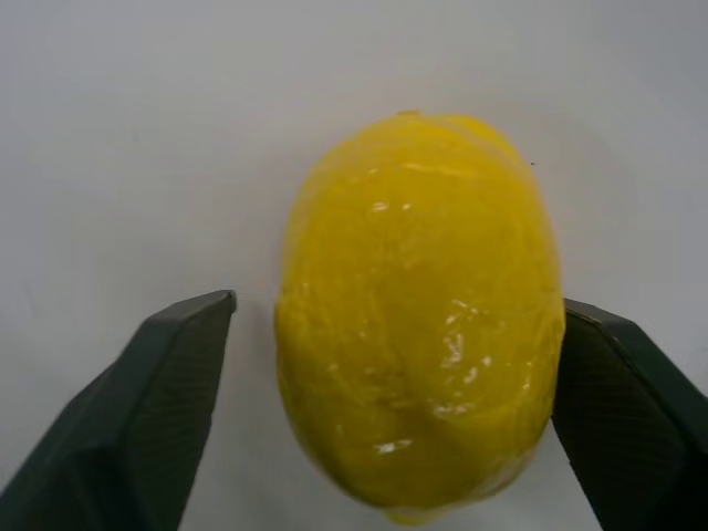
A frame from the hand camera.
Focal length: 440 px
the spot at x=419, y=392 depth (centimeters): 6.3
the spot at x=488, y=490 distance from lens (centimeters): 6.9
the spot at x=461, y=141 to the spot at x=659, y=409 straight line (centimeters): 5.0
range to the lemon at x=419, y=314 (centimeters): 6.4
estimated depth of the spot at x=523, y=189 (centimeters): 7.5
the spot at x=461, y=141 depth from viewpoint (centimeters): 7.4
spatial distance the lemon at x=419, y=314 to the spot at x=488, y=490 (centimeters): 3.2
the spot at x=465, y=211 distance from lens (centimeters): 6.7
